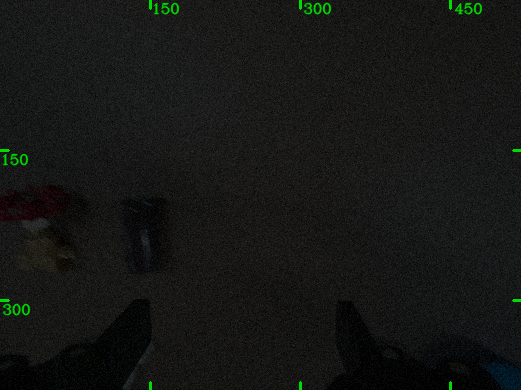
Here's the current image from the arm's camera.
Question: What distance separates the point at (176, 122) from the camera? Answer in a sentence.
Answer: Measured from the camera, the point at (176, 122) is 26.4 cm away.

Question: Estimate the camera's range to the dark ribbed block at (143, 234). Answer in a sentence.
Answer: The distance from the camera to the dark ribbed block at (143, 234) is 25.5 cm.

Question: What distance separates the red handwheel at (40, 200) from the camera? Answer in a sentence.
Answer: From the lens, the red handwheel at (40, 200) is about 24.9 cm away.

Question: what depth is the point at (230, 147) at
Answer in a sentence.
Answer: In this image, the depth of the point at (230, 147) is roughly 26.5 cm.

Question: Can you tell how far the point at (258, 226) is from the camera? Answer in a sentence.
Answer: The range from the camera to the point at (258, 226) is 27.3 cm.

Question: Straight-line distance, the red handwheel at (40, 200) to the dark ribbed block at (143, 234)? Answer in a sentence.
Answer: Between the red handwheel at (40, 200) and the dark ribbed block at (143, 234), the distance is 8.5 cm.

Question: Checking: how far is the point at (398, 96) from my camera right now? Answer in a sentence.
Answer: Relative to the camera, the point at (398, 96) sits at a depth of 25.2 cm.

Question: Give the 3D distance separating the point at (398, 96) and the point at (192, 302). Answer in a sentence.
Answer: The 3D distance between the point at (398, 96) and the point at (192, 302) comes to 24.9 cm.

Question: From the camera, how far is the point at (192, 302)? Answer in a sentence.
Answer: The point at (192, 302) lies at roughly 28.6 cm from the camera.

